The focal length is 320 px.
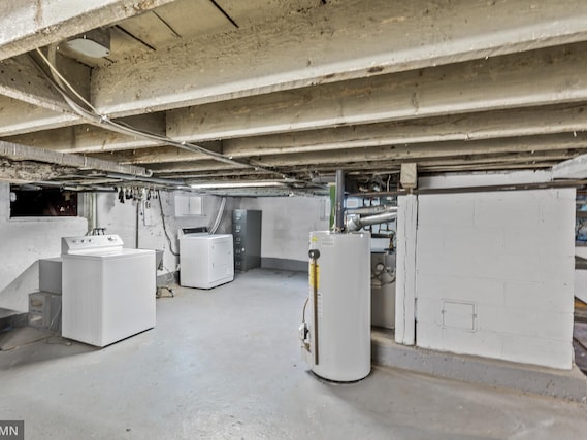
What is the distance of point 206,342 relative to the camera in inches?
135

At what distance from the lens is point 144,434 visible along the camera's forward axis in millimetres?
2011

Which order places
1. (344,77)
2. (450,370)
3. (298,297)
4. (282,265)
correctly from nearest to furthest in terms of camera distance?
(344,77), (450,370), (298,297), (282,265)

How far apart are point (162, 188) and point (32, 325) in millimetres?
2204

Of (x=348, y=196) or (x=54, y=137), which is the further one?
(x=348, y=196)

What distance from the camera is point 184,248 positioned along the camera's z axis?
5769mm

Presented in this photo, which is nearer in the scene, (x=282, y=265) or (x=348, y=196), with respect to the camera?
(x=348, y=196)

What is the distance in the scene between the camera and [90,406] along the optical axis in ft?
7.43

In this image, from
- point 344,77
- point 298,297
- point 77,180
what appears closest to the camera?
point 344,77

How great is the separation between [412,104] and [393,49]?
0.40 meters

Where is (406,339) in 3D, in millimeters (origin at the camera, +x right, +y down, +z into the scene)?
(1025, 1087, 2989)

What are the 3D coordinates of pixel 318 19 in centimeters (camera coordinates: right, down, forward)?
(6, -54, 87)

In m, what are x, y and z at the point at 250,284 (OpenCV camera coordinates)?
(-0.82, 1.21, 6.02)

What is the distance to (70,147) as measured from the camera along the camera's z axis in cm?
190

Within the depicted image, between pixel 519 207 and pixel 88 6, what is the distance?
9.94 ft

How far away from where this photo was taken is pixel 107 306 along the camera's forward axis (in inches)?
127

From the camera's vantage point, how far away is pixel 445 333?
2902 mm

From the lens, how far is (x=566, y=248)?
2.56m

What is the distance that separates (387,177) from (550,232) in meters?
1.39

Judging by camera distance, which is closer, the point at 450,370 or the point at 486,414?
the point at 486,414

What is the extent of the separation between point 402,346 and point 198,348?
1.99 metres

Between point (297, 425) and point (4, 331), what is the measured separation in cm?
357

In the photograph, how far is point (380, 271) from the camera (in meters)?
3.26
